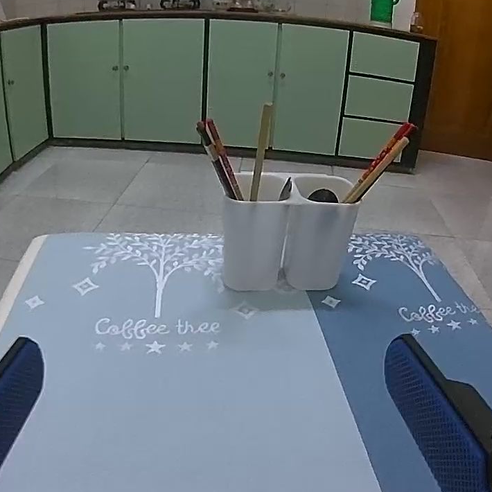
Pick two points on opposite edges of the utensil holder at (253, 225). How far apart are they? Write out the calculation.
Actual span ≈ 6.8 cm
Edges: (223, 232), (285, 232)
Span in the image = 285 - 223 = 62 px
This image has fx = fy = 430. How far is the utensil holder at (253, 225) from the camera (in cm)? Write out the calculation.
Distance from the camera = focal length * actual span / span in the image = 430 * 6.8 / 62 = 47.2 cm
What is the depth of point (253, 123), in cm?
224.1
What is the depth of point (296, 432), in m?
0.326
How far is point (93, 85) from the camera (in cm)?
225.6
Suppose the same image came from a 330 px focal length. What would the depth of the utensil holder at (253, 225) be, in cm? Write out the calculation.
Distance from the camera = focal length * actual span / span in the image = 330 * 6.8 / 62 = 36.2 cm
